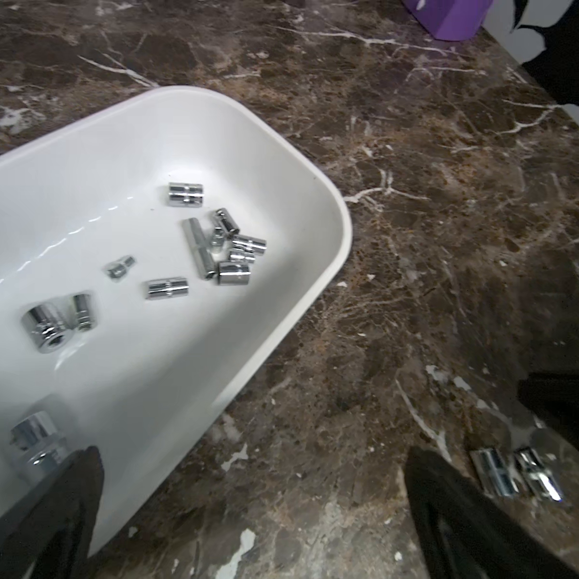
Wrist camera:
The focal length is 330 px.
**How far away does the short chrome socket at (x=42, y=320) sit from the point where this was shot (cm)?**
18.3

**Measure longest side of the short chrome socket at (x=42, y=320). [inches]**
1.0

